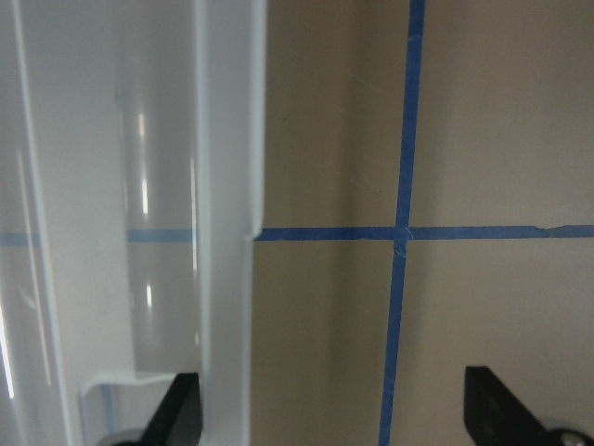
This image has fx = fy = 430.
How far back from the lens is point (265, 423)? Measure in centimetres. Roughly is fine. Roughly 37 centimetres.
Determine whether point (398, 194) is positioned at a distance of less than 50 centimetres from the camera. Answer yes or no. yes
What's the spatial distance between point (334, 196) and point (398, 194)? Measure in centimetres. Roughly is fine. 5 centimetres
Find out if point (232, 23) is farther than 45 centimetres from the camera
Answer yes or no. no
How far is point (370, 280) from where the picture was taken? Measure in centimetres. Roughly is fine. Roughly 34 centimetres from the viewpoint.
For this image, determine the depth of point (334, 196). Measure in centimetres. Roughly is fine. Around 31 centimetres.
